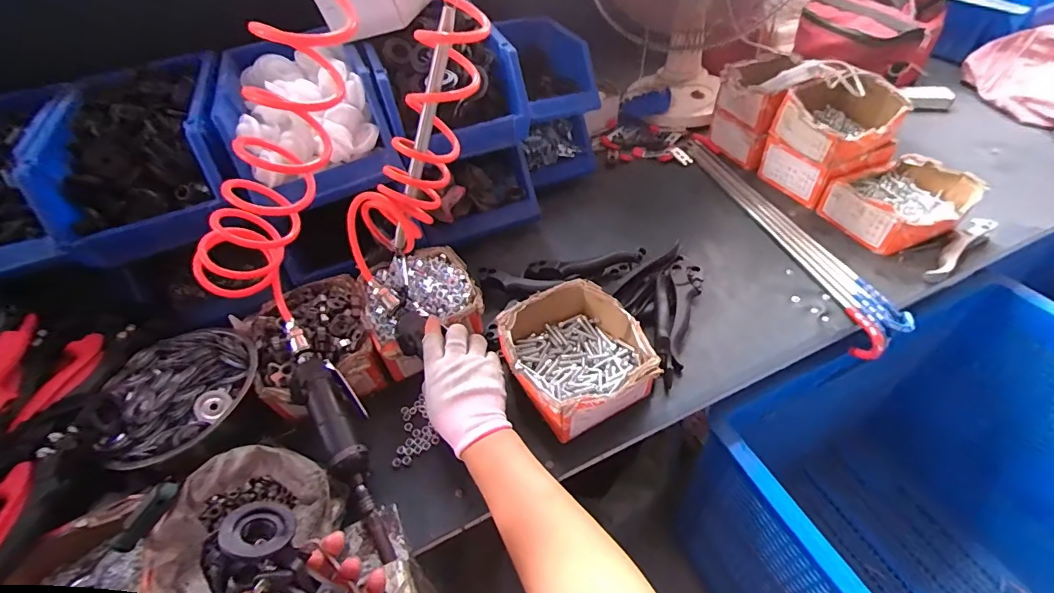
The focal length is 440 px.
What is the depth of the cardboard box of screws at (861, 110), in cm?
72.4
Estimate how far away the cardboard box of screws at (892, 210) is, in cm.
68.7
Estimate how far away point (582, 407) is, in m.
0.502
